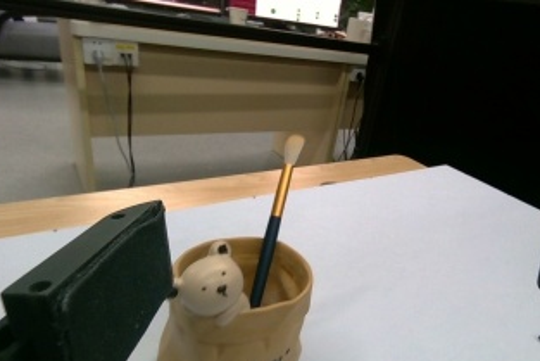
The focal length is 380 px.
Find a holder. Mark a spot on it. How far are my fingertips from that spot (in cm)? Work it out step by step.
Where the fingertips would meet: pixel (347, 231), depth ≈ 11.4 cm
Holder: pixel (235, 332), depth ≈ 18.0 cm
Forward = object depth − fingertip depth = 18.0 − 11.4 = 6.6 cm
Right of the fingertips ≈ -4.8 cm
Down from the fingertips ≈ 5.3 cm
Total distance = √(forward² + right² + down²) = √(6.6² + (-4.8)² + 5.3²) = 9.7 cm
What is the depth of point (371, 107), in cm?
158.9
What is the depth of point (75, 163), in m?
1.918
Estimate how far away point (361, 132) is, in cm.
165.2
